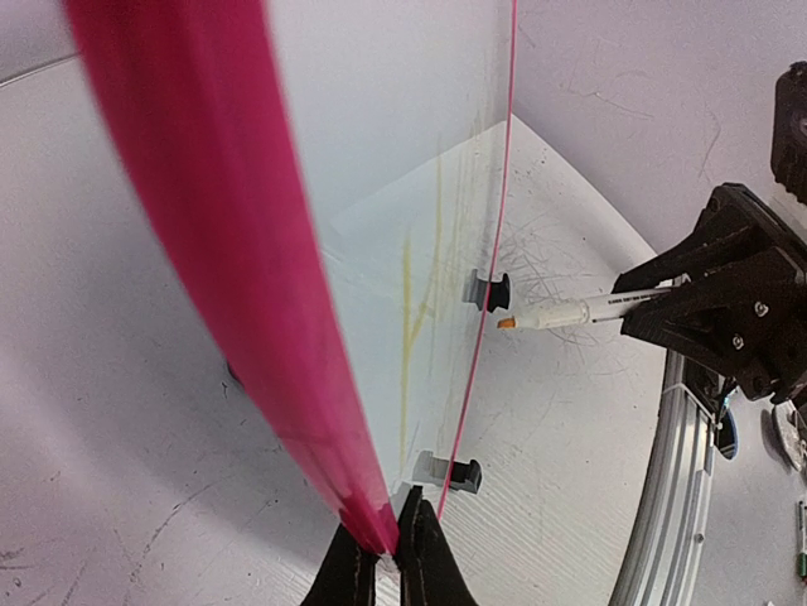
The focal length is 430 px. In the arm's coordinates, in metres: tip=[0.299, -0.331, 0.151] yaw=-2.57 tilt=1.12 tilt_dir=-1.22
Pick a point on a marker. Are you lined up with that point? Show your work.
Marker: at (600, 308)
Going straight down, the gripper lands at: (279, 538)
Offset right in the picture ≈ 0.088 m
Offset up in the picture ≈ 0.078 m
Picture right, in the arm's axes = (cos(yaw), sin(yaw)) = (cos(-2.57), sin(-2.57)) = (-0.841, -0.541)
Picture up, in the arm's axes = (-sin(yaw), cos(yaw)) = (0.541, -0.841)
Move = offset right · picture right + offset up · picture up = 0.088 · (-0.841, -0.541) + 0.078 · (0.541, -0.841) = (-0.032, -0.113) m
Goal = tip + move = (0.299, -0.331) + (-0.032, -0.113) = (0.267, -0.444) m
Length of the move = √((-0.032)² + (-0.113)²) = 0.117 m
Lined up (within 0.02 m)? 0.117 ≥ 0.02, so no
